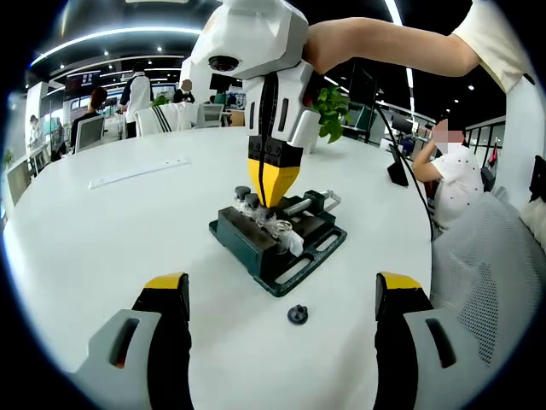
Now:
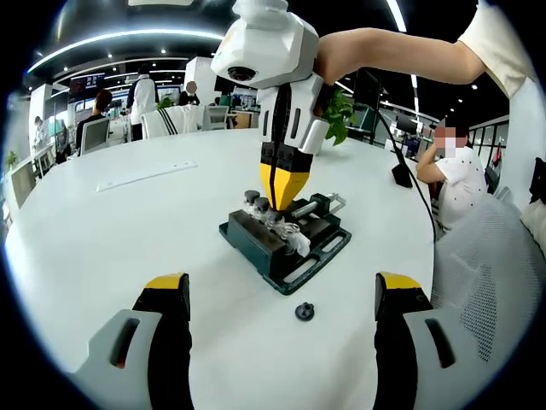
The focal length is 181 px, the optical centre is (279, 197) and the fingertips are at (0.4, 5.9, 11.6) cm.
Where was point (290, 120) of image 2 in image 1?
[277, 112]
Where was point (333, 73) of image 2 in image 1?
[324, 62]
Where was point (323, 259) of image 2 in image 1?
[317, 258]
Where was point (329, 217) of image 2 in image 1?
[324, 215]
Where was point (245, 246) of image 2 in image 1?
[234, 245]
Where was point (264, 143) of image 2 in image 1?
[251, 136]
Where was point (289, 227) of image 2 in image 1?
[281, 225]
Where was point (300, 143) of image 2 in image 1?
[289, 136]
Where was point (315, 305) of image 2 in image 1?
[308, 307]
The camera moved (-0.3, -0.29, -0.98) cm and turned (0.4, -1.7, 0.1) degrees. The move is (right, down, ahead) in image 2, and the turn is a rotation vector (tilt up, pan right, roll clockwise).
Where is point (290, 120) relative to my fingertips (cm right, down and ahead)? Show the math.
Same point in image 1: (277, 112)
Lens distortion: small
Without the rotation = (277, 112) rotated by (-0.4, 1.7, -0.1) degrees = (282, 114)
Shift in x = 282 - 290 = -8 px, too small to triangulate
Estimated depth ≈ 14.8 cm
Right of the camera ≈ 0.9 cm
Down from the camera ≈ -6.7 cm
Offset = (right, down, depth) - fingertips = (0.9, -6.7, 14.8) - (0.4, 5.9, 11.6) = (0.5, -12.6, 3.2) cm
Between the fingers? no
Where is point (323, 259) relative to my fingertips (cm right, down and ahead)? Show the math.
Same point in image 1: (317, 258)
Lens distortion: small
Without the rotation = (317, 258) rotated by (-0.4, 1.7, -0.1) degrees = (323, 260)
Shift in y = 260 - 259 = 1 px, too small to triangulate
Estimated depth ≈ 21.3 cm
Right of the camera ≈ 5.5 cm
Down from the camera ≈ 7.7 cm
Offset = (right, down, depth) - fingertips = (5.5, 7.7, 21.3) - (0.4, 5.9, 11.6) = (5.1, 1.8, 9.7) cm
Between the fingers? no
